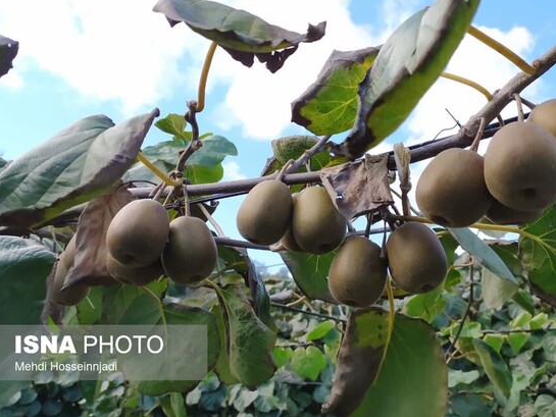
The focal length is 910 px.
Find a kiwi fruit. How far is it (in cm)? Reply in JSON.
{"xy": [525, 166], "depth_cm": 54.1}
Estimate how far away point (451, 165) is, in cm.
57.2
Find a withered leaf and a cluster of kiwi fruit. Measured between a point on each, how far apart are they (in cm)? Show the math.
Withered leaf: at (95, 240), depth: about 69.2 cm
Cluster of kiwi fruit: at (515, 166), depth: about 54.3 cm
Gap across the image: about 29.0 cm
Depth gap = 69.2 - 54.3 = 14.9 cm
Straight-line distance = sqrt(gap across the image^2 + depth gap^2) = sqrt(29.0^2 + 14.9^2) = 32.6 cm
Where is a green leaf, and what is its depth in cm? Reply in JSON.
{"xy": [236, 30], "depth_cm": 60.2}
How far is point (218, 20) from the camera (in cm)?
61.2
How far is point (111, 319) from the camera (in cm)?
90.3
